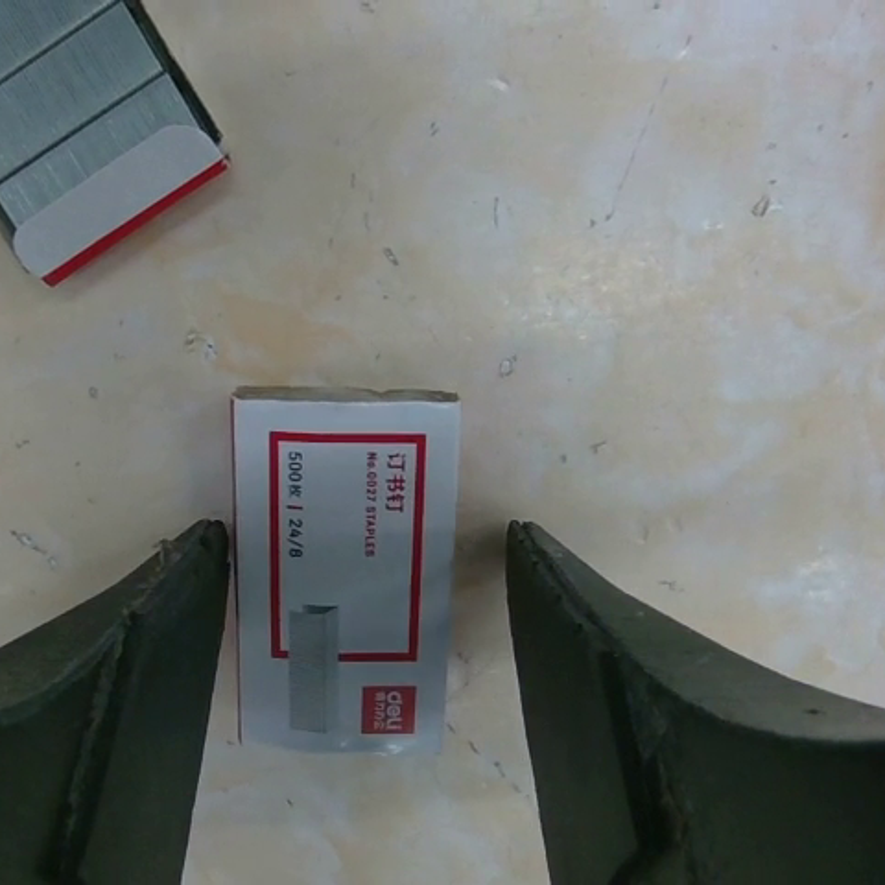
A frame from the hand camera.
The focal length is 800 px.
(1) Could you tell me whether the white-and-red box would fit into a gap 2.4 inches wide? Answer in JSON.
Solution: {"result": true}
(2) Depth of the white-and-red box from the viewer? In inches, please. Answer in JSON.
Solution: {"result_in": 5.3}
